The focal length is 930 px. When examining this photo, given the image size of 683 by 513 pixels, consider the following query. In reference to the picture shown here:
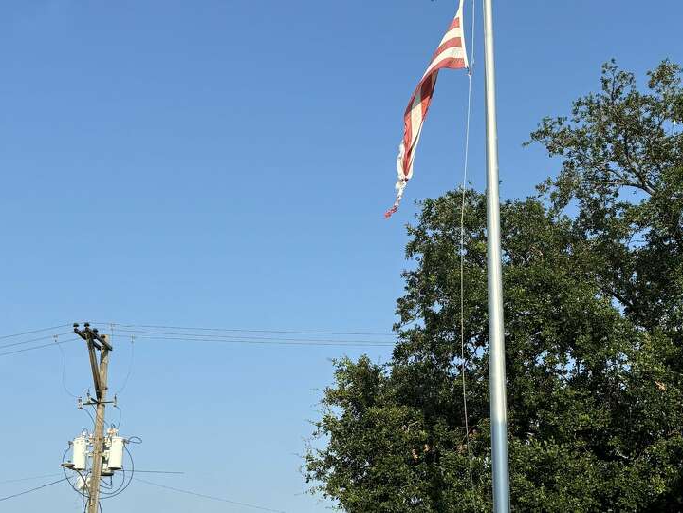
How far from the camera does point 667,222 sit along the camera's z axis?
2614 cm

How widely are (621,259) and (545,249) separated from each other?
279cm

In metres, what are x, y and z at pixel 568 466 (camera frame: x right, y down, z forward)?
(5.40, 4.99, 21.79)

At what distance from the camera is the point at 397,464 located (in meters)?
25.6

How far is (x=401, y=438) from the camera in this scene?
25.8 m

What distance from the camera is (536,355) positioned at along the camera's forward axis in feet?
77.6

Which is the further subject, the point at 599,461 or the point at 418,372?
the point at 418,372

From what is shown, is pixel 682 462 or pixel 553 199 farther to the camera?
pixel 553 199

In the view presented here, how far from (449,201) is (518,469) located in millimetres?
9481

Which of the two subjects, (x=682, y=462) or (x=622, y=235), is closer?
(x=682, y=462)

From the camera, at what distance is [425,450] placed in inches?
1026

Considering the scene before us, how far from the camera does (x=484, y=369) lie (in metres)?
24.8

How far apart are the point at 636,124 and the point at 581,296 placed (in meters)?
7.47

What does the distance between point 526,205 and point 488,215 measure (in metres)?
16.5

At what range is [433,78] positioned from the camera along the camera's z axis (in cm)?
1377

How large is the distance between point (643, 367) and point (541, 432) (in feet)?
9.93

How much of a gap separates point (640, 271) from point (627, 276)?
420mm

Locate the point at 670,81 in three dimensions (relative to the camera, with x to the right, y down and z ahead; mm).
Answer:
(10070, -5363, 27971)

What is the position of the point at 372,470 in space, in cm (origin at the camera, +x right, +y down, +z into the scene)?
(87, 600, 2592)

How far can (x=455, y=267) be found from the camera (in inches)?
1001

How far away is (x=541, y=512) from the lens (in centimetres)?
2149
